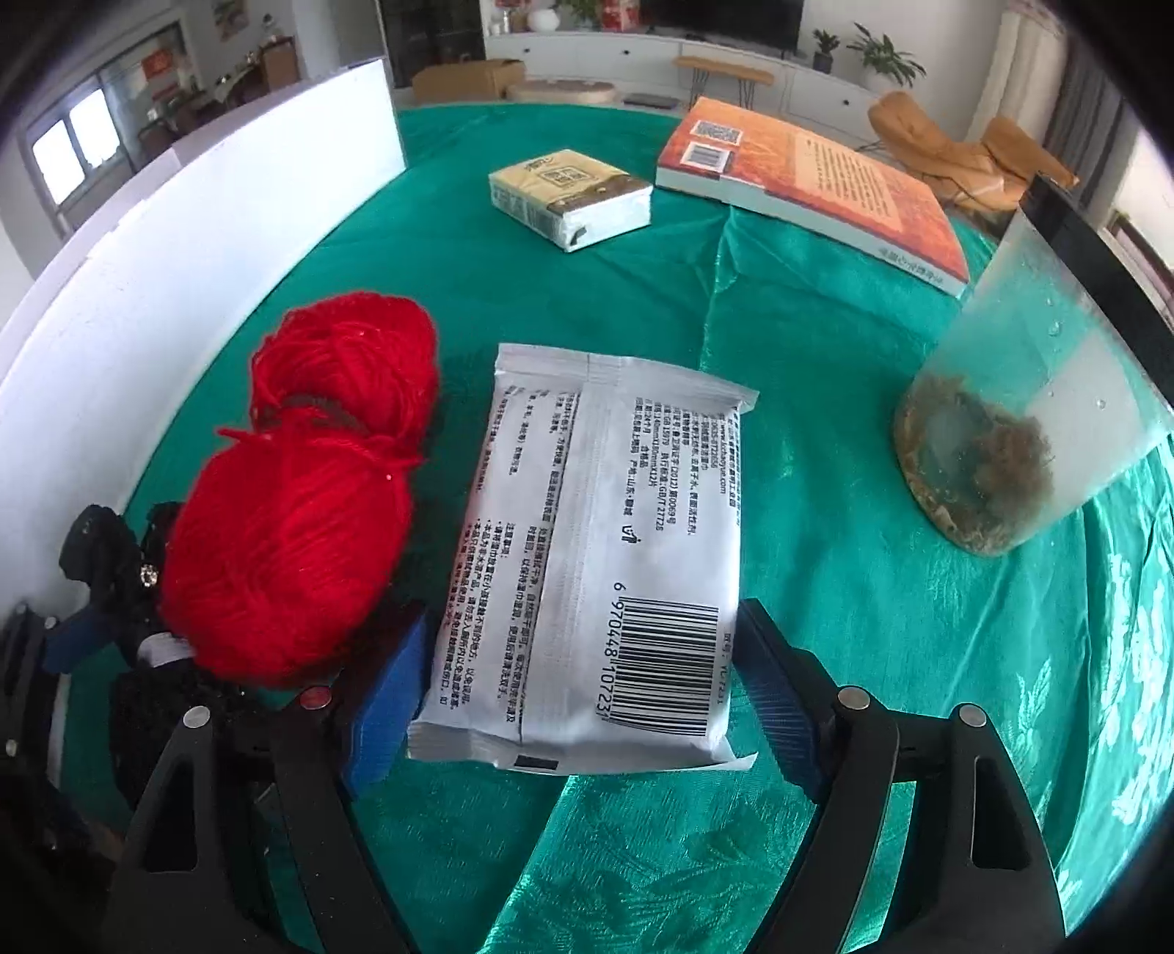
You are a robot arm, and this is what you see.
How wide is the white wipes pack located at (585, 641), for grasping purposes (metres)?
Best guess: 0.068 m.
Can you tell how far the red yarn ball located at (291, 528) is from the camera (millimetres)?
Approximately 75 mm.
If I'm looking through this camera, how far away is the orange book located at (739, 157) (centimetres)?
About 20.9 cm from the camera.
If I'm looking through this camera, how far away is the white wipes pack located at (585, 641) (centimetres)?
9.4 cm from the camera.
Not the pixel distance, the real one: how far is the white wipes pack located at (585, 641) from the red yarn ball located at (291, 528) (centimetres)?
That's roughly 6.5 cm.
